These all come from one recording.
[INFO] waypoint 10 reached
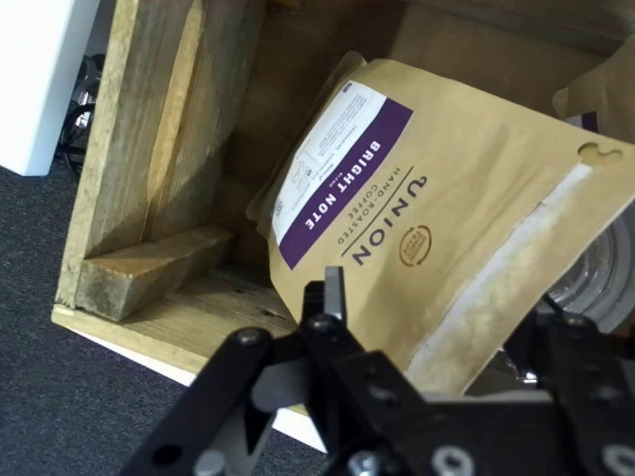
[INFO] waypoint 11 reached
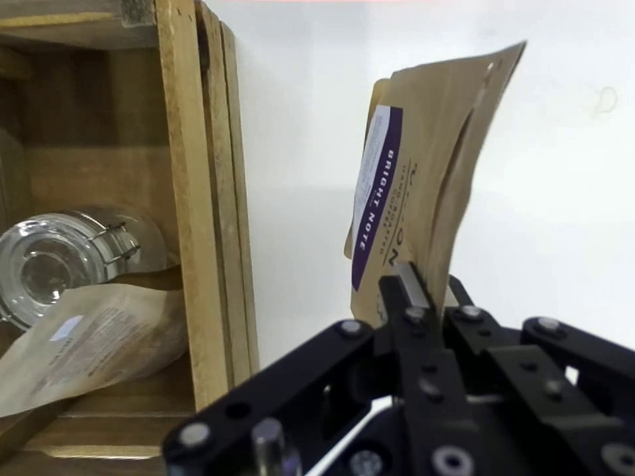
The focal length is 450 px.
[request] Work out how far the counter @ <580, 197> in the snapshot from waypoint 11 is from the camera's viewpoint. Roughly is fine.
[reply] 40 centimetres
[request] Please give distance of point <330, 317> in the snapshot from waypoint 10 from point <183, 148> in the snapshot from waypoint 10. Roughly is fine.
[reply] 17 centimetres
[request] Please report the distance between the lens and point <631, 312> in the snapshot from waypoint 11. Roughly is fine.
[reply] 41 centimetres
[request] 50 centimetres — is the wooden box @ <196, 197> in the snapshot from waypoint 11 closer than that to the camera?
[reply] yes
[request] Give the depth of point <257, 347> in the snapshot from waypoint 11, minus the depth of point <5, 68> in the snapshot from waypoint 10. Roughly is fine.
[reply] 12 centimetres
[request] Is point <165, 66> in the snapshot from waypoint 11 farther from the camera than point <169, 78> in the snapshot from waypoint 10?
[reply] yes
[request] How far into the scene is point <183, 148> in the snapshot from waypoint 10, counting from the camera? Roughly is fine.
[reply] 25 centimetres
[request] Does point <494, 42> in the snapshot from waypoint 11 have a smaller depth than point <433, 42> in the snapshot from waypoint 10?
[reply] no
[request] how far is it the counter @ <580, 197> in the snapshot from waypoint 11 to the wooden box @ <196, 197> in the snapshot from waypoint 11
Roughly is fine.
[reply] 33 centimetres
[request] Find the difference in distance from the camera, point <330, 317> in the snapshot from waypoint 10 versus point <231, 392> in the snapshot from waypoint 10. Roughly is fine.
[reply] 3 centimetres
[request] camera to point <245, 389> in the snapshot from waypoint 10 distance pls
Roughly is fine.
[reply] 10 centimetres
